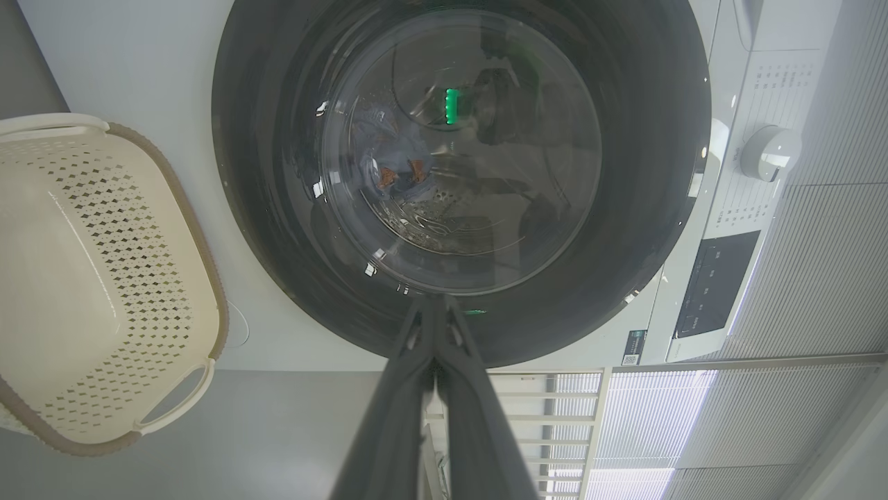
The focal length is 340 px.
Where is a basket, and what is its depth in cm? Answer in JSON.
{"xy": [115, 311], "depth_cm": 42.8}
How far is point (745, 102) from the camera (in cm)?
31.9
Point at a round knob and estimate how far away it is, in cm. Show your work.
Location: (772, 150)
Opposite edges: (762, 180), (780, 127)
Apparent span = sqrt((780 - 762)^2 + (180 - 127)^2) = 56 px
Actual span: about 5.5 cm
Depth = focal length * actual span / apparent span = 340 * 5.5 / 56 = 33.4 cm
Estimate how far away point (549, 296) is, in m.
0.402
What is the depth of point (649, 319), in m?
0.446
